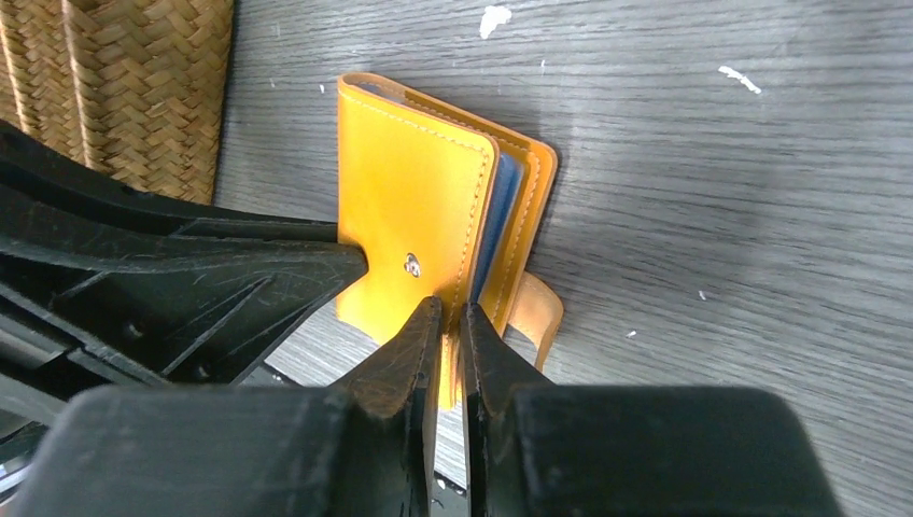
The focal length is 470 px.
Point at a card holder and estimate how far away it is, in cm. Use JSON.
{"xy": [420, 150], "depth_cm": 13.5}
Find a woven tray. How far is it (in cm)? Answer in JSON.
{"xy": [115, 64], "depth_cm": 17.9}
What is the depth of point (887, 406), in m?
0.101
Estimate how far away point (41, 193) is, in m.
0.141
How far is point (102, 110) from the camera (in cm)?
18.8
